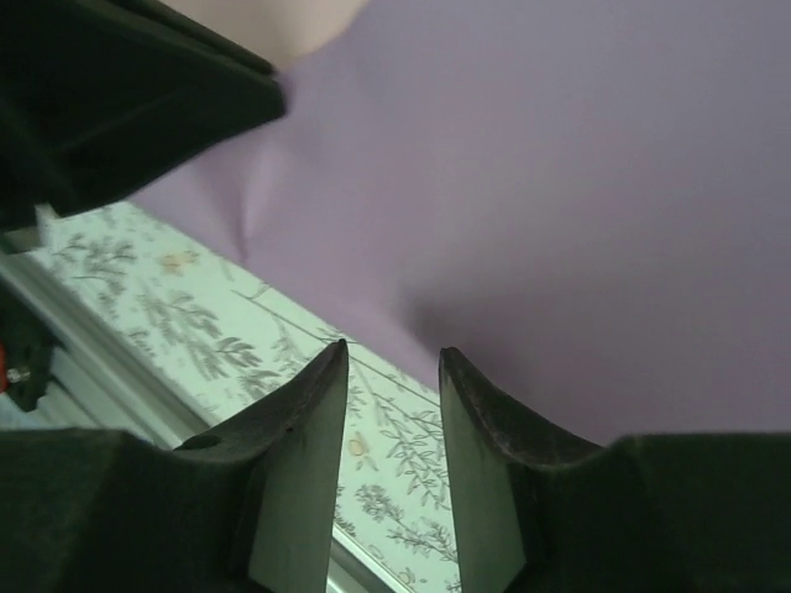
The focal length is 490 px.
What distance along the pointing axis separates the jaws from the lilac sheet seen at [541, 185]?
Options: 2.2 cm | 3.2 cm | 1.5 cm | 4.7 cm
4.7 cm
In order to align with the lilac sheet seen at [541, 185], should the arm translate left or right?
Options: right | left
right
